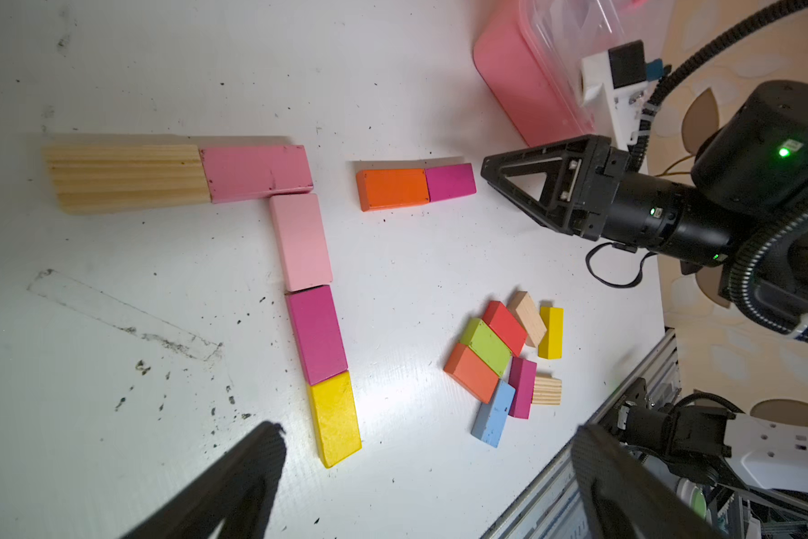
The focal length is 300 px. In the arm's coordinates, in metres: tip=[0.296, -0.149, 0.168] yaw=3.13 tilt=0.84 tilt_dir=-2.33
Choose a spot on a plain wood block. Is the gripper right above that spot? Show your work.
Plain wood block: at (104, 179)
Going straight down, the gripper lands at: (305, 364)
Offset right in the picture ≈ -0.103 m
Offset up in the picture ≈ 0.098 m
Picture right, in the arm's axes = (cos(yaw), sin(yaw)) = (cos(3.13), sin(3.13)) = (-1.000, 0.012)
Picture up, in the arm's axes = (-sin(yaw), cos(yaw)) = (-0.012, -1.000)
Move = offset right · picture right + offset up · picture up = -0.103 · (-1.000, 0.012) + 0.098 · (-0.012, -1.000) = (0.102, -0.099) m
Target = tip + move = (0.296, -0.149) + (0.102, -0.099) = (0.398, -0.248) m
Length of the move = √(0.102² + (-0.099)²) = 0.142 m
Lined up (within 0.02 m)? 0.142 ≥ 0.02, so no
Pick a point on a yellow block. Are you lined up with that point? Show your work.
Yellow block: at (330, 394)
Going straight down, the gripper lands at: (305, 364)
Offset right in the picture ≈ 0.018 m
Offset up in the picture ≈ -0.022 m
Picture right, in the arm's axes = (cos(yaw), sin(yaw)) = (cos(3.13), sin(3.13)) = (-1.000, 0.012)
Picture up, in the arm's axes = (-sin(yaw), cos(yaw)) = (-0.012, -1.000)
Move = offset right · picture right + offset up · picture up = 0.018 · (-1.000, 0.012) + (-0.022) · (-0.012, -1.000) = (-0.018, 0.022) m
Target = tip + move = (0.296, -0.149) + (-0.018, 0.022) = (0.278, -0.127) m
Length of the move = √((-0.018)² + 0.022²) = 0.028 m
Lined up (within 0.02 m)? 0.028 ≥ 0.02, so no
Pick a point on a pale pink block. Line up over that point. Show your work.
Pale pink block: at (294, 209)
Going straight down, the gripper lands at: (305, 364)
Offset right in the picture ≈ -0.013 m
Offset up in the picture ≈ 0.099 m
Picture right, in the arm's axes = (cos(yaw), sin(yaw)) = (cos(3.13), sin(3.13)) = (-1.000, 0.012)
Picture up, in the arm's axes = (-sin(yaw), cos(yaw)) = (-0.012, -1.000)
Move = offset right · picture right + offset up · picture up = -0.013 · (-1.000, 0.012) + 0.099 · (-0.012, -1.000) = (0.012, -0.099) m
Target = tip + move = (0.296, -0.149) + (0.012, -0.099) = (0.308, -0.248) m
Length of the move = √(0.012² + (-0.099)²) = 0.100 m
Lined up before the move (within 0.02 m)? 0.100 ≥ 0.02, so no
